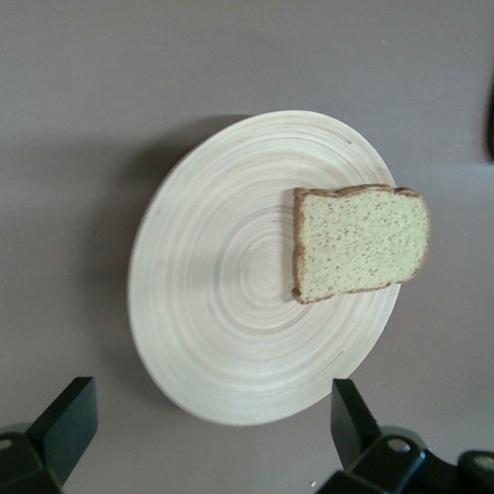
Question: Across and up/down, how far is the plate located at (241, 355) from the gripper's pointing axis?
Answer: 1.2 centimetres to the right; 6.3 centimetres down

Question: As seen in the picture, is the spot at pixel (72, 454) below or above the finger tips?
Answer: Below

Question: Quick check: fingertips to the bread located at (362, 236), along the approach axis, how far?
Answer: 24.3 centimetres

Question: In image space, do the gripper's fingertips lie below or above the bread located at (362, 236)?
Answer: Below

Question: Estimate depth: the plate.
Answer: 40.2 centimetres

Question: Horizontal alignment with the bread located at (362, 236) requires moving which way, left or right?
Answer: Right

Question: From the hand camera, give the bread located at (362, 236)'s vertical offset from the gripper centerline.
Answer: 5.7 centimetres up

